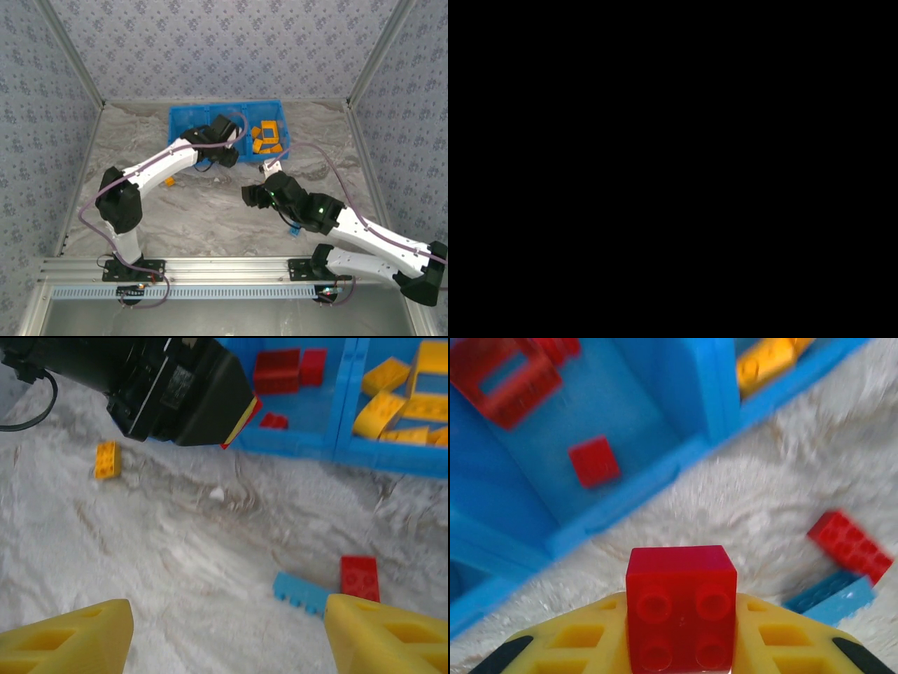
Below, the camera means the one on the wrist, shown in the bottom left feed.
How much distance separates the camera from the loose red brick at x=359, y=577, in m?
About 0.260 m.
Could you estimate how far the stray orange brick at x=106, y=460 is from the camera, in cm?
About 40.7 cm.
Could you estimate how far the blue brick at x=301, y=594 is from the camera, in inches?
About 10.0 in.
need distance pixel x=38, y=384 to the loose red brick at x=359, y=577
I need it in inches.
About 28.0 in.
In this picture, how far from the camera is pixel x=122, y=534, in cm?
About 36.9 cm.
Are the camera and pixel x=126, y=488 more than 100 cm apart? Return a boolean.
False
